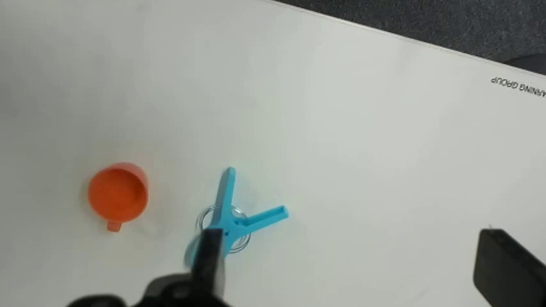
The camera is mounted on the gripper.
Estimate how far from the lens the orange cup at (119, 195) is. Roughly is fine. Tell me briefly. The distance from the camera to the orange cup at (119, 195) is 453 millimeters.
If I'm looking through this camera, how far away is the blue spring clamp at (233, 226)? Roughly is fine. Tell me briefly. The z-distance from the camera to the blue spring clamp at (233, 226) is 491 millimeters.
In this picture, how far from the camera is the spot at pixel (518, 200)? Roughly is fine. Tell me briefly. Along the camera's viewing axis, the spot at pixel (518, 200) is 534 millimeters out.
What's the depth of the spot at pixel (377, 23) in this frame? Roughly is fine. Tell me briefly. From the lens, the spot at pixel (377, 23) is about 1201 millimeters away.
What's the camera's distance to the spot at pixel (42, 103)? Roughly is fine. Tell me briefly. The estimated depth of the spot at pixel (42, 103) from the camera is 457 millimeters.
